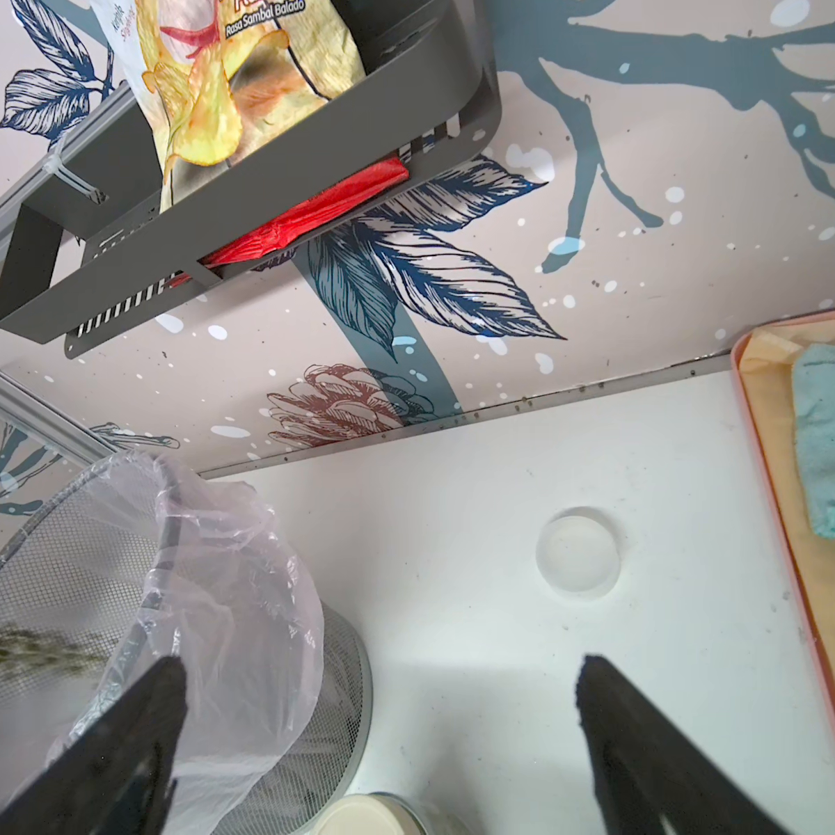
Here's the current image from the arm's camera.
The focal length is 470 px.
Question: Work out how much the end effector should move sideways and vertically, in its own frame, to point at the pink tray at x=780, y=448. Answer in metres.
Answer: Move 0.319m right and 0.103m down.

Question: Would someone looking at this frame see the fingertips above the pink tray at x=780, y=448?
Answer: No.

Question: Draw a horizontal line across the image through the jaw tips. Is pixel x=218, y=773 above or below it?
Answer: Pixel x=218, y=773 appears below the jaw tips in the image.

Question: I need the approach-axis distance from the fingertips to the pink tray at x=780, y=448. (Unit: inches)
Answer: Still 10.3in.

